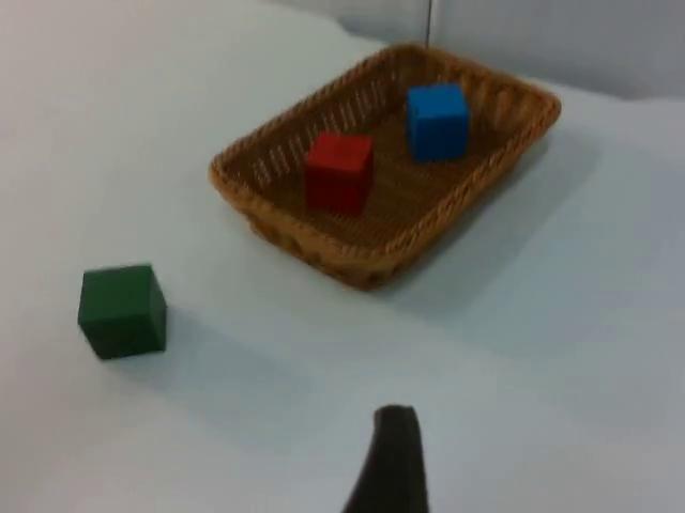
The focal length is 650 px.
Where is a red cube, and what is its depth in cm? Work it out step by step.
Pixel: (339, 170)
Endpoints: (335, 212), (341, 135)
Apparent size = √((341 - 335)² + (212 - 135)²) = 77 px
Actual size ≈ 6.7 cm
Distance = focal length · actual size / apparent size = 650 · 6.7 / 77 = 56.6 cm
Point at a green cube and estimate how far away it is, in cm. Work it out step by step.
Pixel: (123, 310)
Endpoints: (78, 317), (166, 307)
Apparent size = √((166 - 78)² + (317 - 307)²) = 89 px
Actual size ≈ 6.7 cm
Distance = focal length · actual size / apparent size = 650 · 6.7 / 89 = 48.9 cm
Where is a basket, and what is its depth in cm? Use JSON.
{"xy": [269, 214], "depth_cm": 49.7}
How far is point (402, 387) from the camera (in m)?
0.46
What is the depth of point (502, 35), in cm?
75.3
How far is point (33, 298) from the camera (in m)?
0.53
